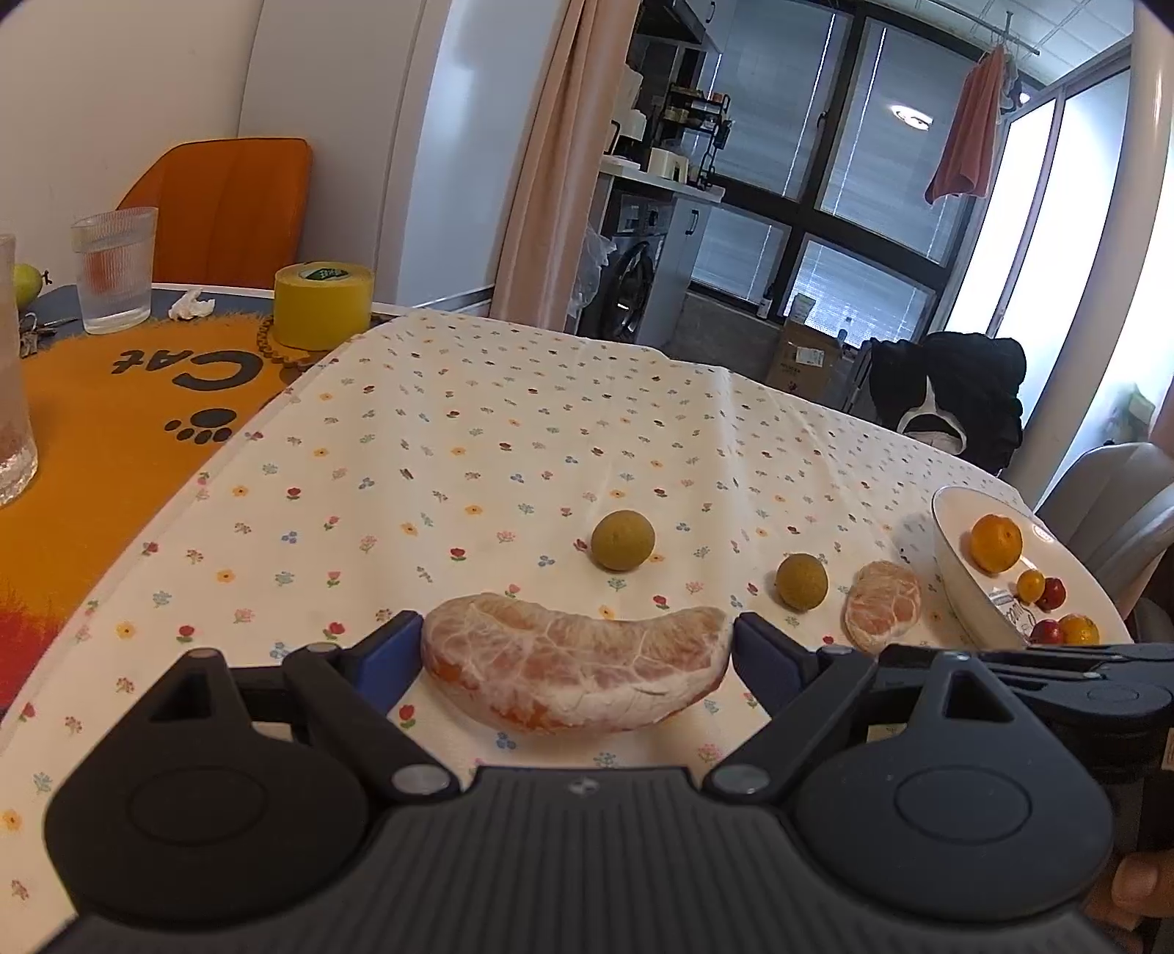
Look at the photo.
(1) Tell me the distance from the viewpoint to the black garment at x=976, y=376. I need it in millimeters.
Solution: 997 mm
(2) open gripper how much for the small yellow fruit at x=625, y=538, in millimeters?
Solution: 28 mm
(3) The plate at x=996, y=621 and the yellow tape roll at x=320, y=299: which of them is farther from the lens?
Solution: the yellow tape roll
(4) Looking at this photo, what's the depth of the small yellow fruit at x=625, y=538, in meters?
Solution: 0.23 m
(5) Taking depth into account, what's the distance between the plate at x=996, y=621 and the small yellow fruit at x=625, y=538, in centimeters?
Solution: 20 cm
